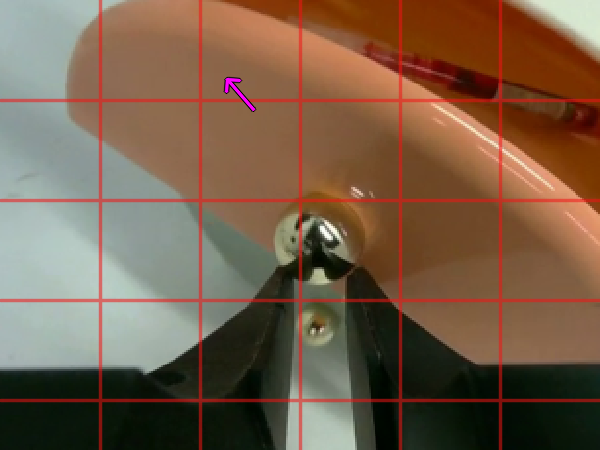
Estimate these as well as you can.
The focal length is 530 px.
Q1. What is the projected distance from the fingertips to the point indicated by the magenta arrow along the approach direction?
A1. 1.3 in

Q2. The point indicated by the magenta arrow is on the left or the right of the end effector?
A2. Left

